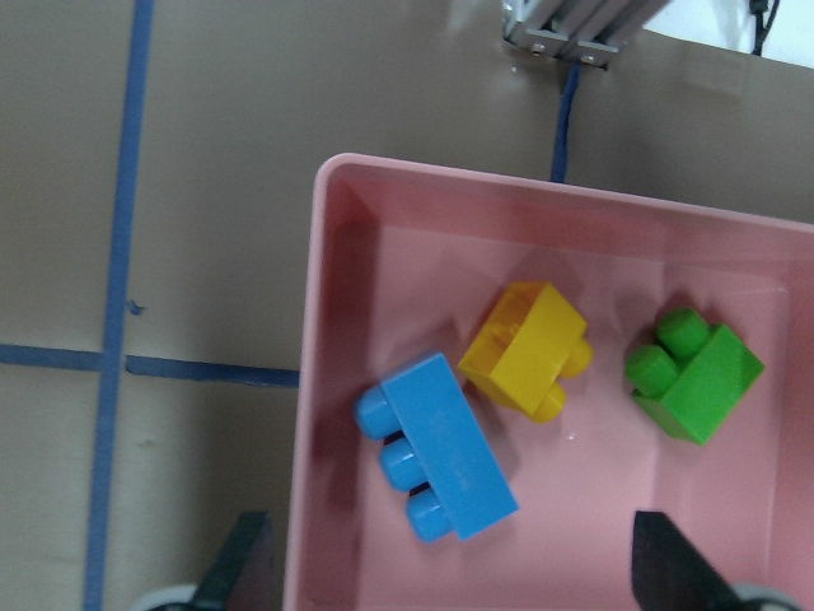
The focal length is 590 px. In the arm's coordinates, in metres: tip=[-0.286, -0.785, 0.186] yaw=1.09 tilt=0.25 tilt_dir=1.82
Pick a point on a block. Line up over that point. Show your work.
Block: at (436, 457)
Spot straight below the gripper: (382, 430)
Error right in the picture ≈ 0.028 m
Error up in the picture ≈ -0.015 m
Picture right, in the arm's axes = (cos(yaw), sin(yaw)) = (cos(1.09), sin(1.09)) = (0.462, 0.887)
Picture up, in the arm's axes = (-sin(yaw), cos(yaw)) = (-0.887, 0.462)
Move = error right · picture right + error up · picture up = 0.028 · (0.462, 0.887) + (-0.015) · (-0.887, 0.462) = (0.026, 0.018) m
New position = tip + move = (-0.286, -0.785) + (0.026, 0.018) = (-0.260, -0.767) m
Length of the move = √(0.026² + 0.018²) = 0.032 m
Lined up before moving (within 0.02 m)? 0.032 ≥ 0.02, so no
